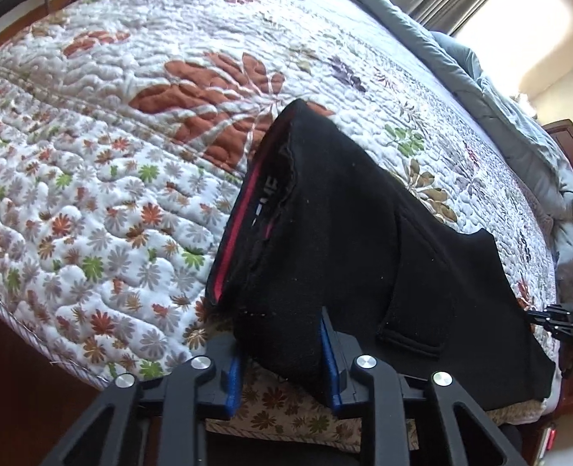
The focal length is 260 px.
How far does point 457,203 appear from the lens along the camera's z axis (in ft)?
1.02

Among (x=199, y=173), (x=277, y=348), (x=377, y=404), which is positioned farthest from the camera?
(x=199, y=173)

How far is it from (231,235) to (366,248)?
3.23 inches

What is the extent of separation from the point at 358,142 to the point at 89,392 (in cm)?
30.3

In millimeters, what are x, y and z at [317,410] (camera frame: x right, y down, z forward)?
(20, 110, 132)

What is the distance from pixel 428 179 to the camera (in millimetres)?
298

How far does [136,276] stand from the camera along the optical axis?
0.12 m

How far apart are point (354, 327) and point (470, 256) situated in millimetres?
196

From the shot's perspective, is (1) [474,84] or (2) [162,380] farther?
(1) [474,84]

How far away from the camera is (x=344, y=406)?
60 millimetres

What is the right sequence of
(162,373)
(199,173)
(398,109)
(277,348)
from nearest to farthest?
(277,348) → (162,373) → (199,173) → (398,109)

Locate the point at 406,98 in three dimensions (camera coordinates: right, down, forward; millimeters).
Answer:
(229, -260, 405)

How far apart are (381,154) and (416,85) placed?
474 millimetres

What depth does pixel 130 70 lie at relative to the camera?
0.16 m

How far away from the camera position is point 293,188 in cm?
10.7

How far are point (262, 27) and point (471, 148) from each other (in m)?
0.56

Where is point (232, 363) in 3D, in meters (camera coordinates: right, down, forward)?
(-0.018, 0.043, 0.075)

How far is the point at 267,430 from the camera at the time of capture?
118 mm

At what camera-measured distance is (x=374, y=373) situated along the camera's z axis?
6.6 centimetres

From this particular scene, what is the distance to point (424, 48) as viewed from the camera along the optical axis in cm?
74.1

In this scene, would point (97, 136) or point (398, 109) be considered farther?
point (398, 109)

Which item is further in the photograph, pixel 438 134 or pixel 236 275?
pixel 438 134
